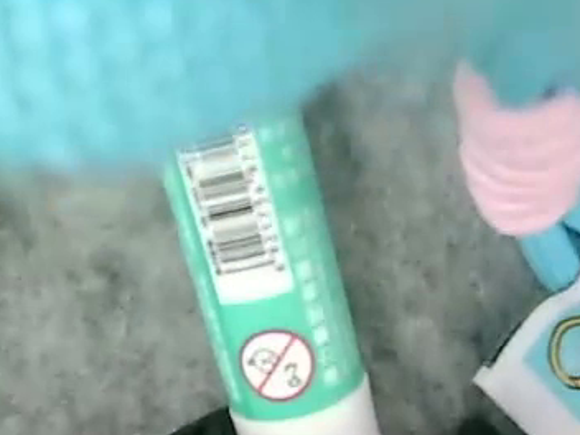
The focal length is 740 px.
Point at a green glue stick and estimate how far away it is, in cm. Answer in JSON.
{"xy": [243, 190], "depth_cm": 10.0}
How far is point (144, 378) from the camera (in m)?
0.11
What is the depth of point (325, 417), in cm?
10.9
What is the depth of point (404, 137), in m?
0.10
